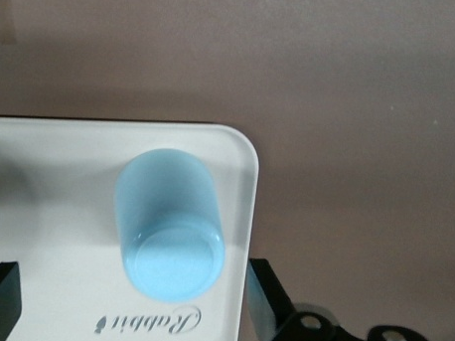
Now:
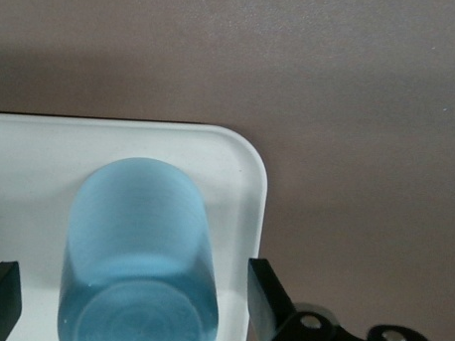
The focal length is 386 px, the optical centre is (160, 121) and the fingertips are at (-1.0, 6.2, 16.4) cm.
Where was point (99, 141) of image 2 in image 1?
[136, 137]
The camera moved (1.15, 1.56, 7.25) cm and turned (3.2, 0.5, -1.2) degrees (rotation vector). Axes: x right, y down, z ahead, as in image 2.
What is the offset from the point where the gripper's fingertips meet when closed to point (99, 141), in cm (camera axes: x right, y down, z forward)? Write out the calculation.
In image 1: (136, 137)
Lens distortion: small
With the camera's turn undone = (136, 137) rotated by (-3.2, -0.5, 1.2) degrees = (132, 158)
Disparity in x = 132 − 99 = 33 px
Pixels from centre = 132 − 160 = -28 px
Depth = (focal length × move right − pixels from centre × move ahead) / disparity = (386 × 1.15 − (-28) × 7.25) / 33 = (443.9 − (-203)) / 33 = 646.9 / 33 = 19.6 cm
Right of the camera = (x − centre x) × depth / focal length = (99 − 160) × 19.6 / 386 = -3.1 cm
Down from the camera = (y − centre y) × depth / focal length = (141 − 121) × 19.6 / 386 = 1.0 cm
Offset = (right, down, depth) − fingertips = (-3.1, 1.0, 19.6) − (-1.0, 6.2, 16.4) = (-2.1, -5.2, 3.2) cm
Between the fingers? no
